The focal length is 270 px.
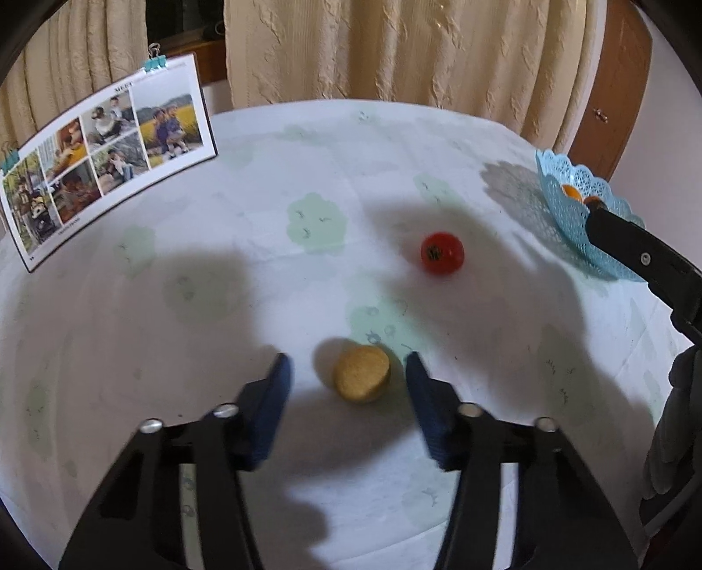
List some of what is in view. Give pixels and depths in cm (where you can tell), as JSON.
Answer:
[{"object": "red tomato", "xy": [442, 253], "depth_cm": 15.4}, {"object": "basket", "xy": [566, 206], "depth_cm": 17.7}, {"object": "photo board", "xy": [109, 162]}, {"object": "yellow-brown round fruit", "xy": [362, 379], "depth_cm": 10.7}]

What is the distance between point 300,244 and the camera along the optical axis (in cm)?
17.9

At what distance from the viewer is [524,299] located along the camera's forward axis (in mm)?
161

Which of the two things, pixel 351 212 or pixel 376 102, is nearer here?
pixel 351 212

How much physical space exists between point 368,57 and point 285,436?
691 millimetres

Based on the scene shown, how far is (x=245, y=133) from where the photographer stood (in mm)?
304

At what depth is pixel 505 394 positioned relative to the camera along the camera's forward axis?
0.396ft

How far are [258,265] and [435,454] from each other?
144mm

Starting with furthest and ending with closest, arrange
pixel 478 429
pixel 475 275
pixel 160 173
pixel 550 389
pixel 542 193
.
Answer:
pixel 542 193 > pixel 160 173 > pixel 475 275 > pixel 550 389 > pixel 478 429

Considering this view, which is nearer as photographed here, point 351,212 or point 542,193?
point 351,212

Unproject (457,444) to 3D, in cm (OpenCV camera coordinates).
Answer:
(3.2, 4.6, 6.5)

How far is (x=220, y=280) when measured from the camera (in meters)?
0.16

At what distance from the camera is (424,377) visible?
9.7 centimetres

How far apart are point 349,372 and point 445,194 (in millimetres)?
199

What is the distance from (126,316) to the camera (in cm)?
13.3

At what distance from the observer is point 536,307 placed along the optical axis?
15.7cm

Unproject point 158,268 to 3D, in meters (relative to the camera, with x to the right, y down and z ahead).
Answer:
(-0.136, -0.015, 0.159)

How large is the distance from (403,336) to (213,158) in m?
0.29
